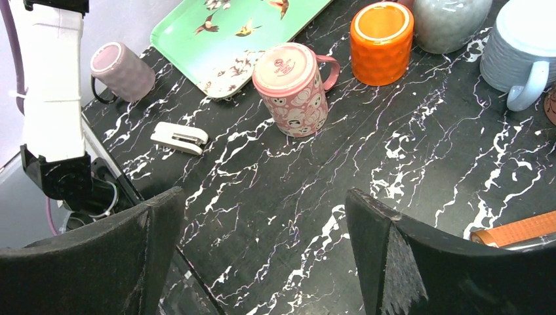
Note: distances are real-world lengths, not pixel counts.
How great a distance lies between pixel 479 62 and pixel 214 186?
1.445 feet

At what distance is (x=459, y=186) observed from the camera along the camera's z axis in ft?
1.17

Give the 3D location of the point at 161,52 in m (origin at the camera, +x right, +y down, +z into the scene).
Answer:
(-0.248, -0.230, 0.600)

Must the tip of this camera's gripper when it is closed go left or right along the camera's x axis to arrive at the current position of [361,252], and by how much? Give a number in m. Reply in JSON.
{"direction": "right", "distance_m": 0.043}

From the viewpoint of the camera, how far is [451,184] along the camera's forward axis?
1.185 ft

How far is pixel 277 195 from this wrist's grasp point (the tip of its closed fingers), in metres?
0.28

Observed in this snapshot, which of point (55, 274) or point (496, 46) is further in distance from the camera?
point (496, 46)

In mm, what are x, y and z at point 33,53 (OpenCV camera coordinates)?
(-283, -123, 324)

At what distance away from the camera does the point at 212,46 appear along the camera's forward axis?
57.9cm

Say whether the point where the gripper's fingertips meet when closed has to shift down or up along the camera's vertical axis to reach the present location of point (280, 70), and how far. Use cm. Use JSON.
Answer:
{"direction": "up", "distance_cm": 13.3}

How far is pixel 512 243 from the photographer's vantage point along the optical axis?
0.30m

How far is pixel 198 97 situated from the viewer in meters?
0.54

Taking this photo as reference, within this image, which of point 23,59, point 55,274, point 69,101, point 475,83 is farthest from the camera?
point 475,83

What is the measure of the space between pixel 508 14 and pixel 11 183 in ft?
3.02

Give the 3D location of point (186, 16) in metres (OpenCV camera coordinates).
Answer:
(-0.209, -0.327, 0.642)

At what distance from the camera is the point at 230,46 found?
0.56 meters

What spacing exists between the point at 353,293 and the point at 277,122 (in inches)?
9.90

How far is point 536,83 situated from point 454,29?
0.12 m

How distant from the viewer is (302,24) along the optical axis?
51.6cm

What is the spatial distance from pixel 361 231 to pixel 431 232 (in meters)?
0.04

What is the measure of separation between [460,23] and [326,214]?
1.018 ft

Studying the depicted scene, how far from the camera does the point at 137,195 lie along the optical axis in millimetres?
501

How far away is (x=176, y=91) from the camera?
56.8 cm

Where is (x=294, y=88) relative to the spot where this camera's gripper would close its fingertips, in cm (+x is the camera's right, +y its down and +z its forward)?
(2.7, -10.5, 19.7)

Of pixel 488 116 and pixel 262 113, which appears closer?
pixel 488 116

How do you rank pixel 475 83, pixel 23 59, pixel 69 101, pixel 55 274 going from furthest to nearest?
pixel 475 83 > pixel 69 101 > pixel 23 59 > pixel 55 274
